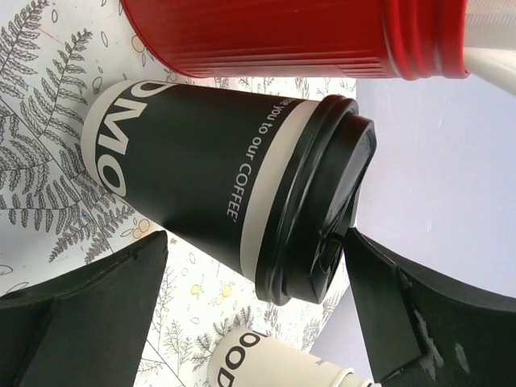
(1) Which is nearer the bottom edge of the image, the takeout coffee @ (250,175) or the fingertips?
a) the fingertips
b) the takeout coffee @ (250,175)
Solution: a) the fingertips
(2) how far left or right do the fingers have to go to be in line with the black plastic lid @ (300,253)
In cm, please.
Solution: 1.5 cm to the right.
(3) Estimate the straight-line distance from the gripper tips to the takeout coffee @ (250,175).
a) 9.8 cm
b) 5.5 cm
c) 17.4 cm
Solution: b) 5.5 cm
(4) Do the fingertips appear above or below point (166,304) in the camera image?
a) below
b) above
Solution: b) above
